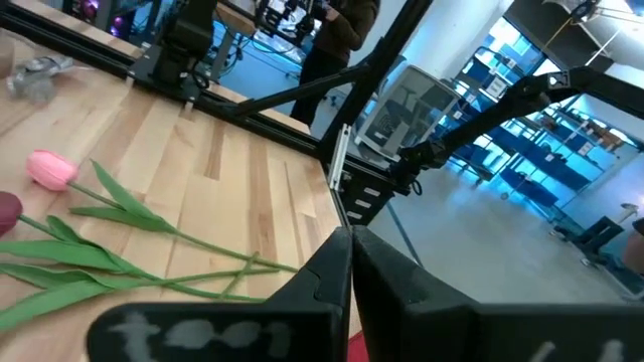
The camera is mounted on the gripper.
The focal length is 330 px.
Tell me the distance from the camera to pixel (473, 152). Give it in feet. Round it.
Answer:
16 feet
Tell me the distance from the camera to pixel (511, 46). Give it in feet. Round it.
Answer:
15 feet
Tell me the distance from the camera to pixel (566, 189). Give it in feet. Round it.
Answer:
16 feet
Tell me the distance from the camera to pixel (386, 62). Give it in feet. Round it.
Answer:
2 feet
